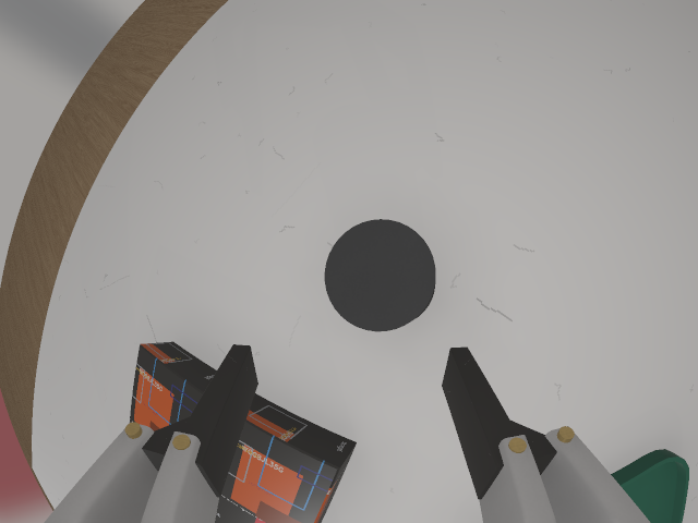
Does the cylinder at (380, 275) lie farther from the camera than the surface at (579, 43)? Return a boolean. false
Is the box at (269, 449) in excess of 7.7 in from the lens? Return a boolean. false
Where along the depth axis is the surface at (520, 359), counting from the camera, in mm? 118 mm from the camera.
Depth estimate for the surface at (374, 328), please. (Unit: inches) That's 4.1 in.
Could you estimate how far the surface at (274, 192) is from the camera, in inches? That's 6.4 in.
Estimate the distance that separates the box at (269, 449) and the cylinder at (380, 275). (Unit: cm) Just about 8.7 cm.
